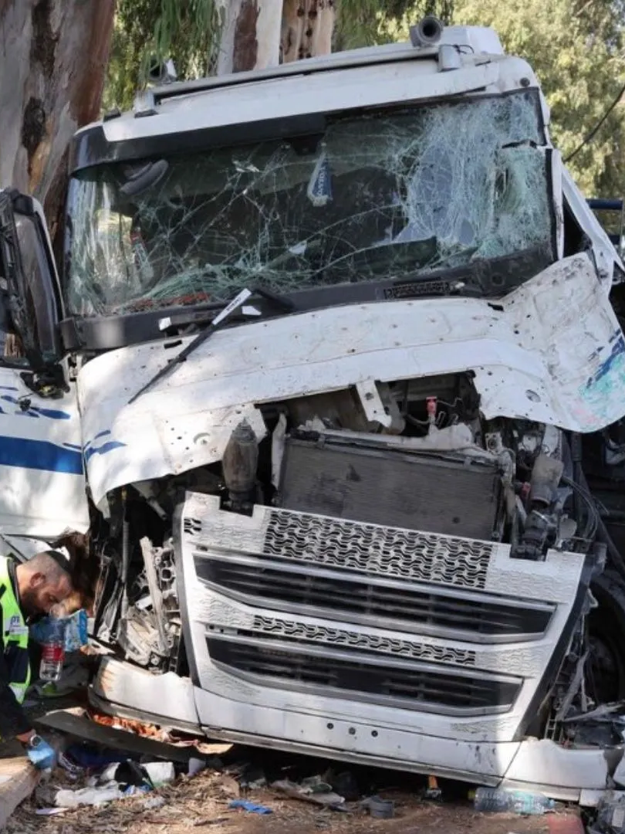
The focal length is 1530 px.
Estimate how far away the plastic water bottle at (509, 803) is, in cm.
587.1
